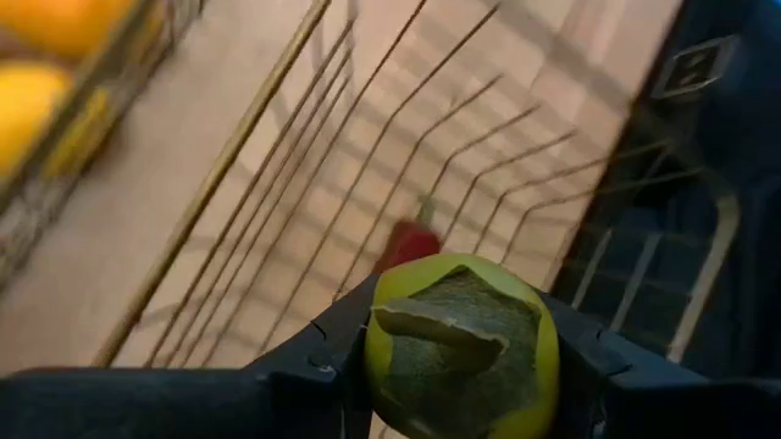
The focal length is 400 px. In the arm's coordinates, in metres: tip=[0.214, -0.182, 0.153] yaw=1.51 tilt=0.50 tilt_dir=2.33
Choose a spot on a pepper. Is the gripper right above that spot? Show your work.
Pepper: pixel (461, 346)
Where the gripper would land: (326, 254)
Offset right in the image: about -0.014 m, ignoring height (the point only appears right of the landing spot because of the viewpoint)
Offset up in the image: about -0.002 m
Image right, in the arm's axes = (cos(yaw), sin(yaw)) = (cos(1.51), sin(1.51)) = (0.061, 0.998)
Image up, in the arm's axes = (-sin(yaw), cos(yaw)) = (-0.998, 0.061)
Move = offset right * image right + offset up * image up = -0.014 * (0.061, 0.998) + (-0.002) * (-0.998, 0.061) = (0.001, -0.014) m
Goal = tip + move = (0.214, -0.182) + (0.001, -0.014) = (0.215, -0.196) m
Distance to move = sqrt(0.001^2 + (-0.014)^2) = 0.014 m
Lined up (within 0.02 m)? 0.014 < 0.02, so yes
